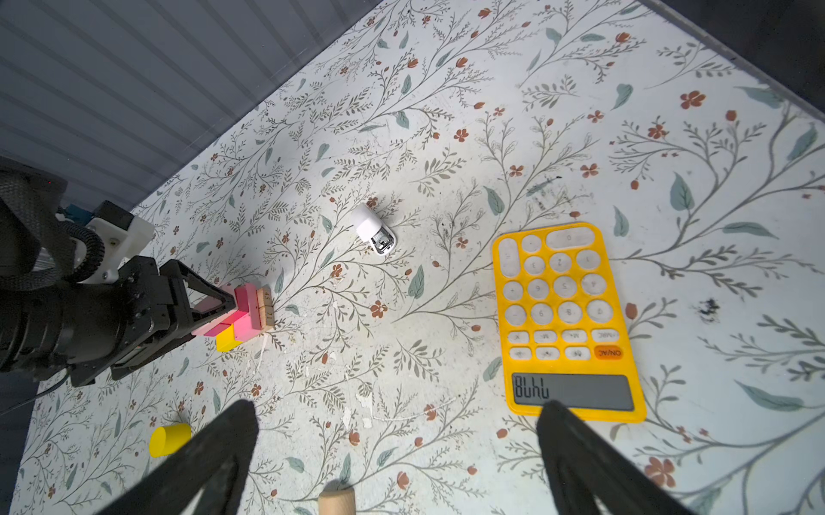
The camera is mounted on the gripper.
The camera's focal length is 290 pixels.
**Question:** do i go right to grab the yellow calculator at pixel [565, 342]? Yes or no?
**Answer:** yes

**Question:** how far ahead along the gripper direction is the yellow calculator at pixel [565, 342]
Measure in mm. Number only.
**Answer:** 102

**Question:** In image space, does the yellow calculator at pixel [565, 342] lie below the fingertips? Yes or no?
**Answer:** no

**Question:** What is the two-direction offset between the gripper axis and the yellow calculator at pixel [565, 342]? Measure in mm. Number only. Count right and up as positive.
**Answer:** (128, -68)

